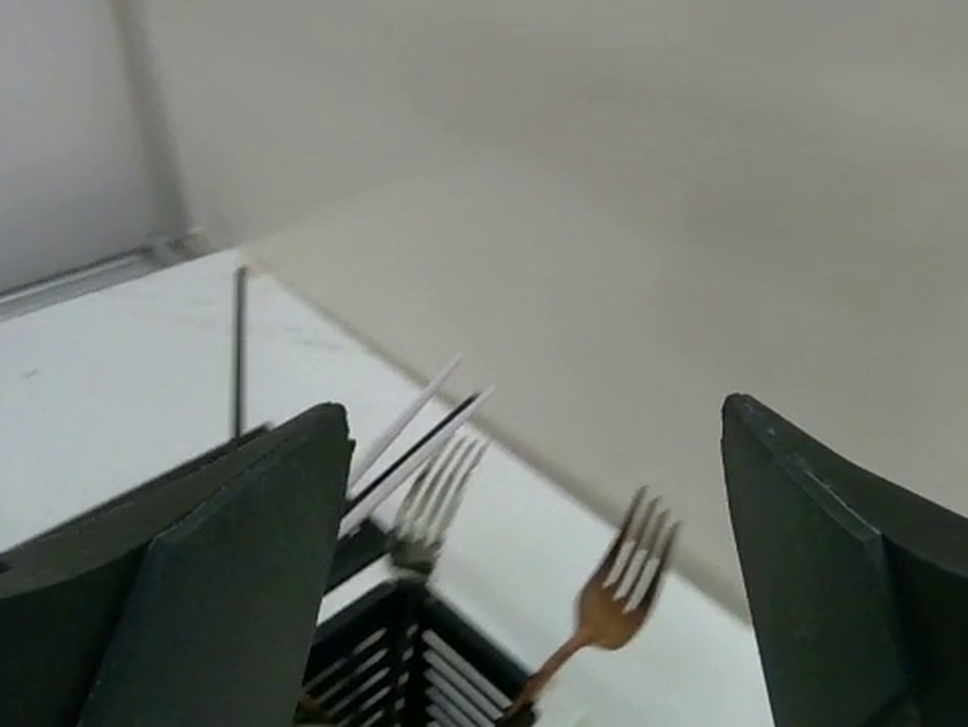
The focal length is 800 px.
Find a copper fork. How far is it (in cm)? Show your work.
Pixel: (614, 601)
Edges: (578, 603), (633, 636)
Apparent size = √((633 − 578)² + (636 − 603)²) = 64 px
Actual size ≈ 2.2 cm
Distance = focal length × actual size / apparent size = 800 × 2.2 / 64 = 27.5 cm
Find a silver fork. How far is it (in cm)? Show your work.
Pixel: (427, 510)
Edges: (400, 574), (461, 436)
Apparent size = √((461 − 400)² + (574 − 436)²) = 151 px
Actual size ≈ 5.9 cm
Distance = focal length × actual size / apparent size = 800 × 5.9 / 151 = 31.3 cm
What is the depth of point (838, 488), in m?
0.097
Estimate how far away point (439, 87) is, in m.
0.490
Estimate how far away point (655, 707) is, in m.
0.418
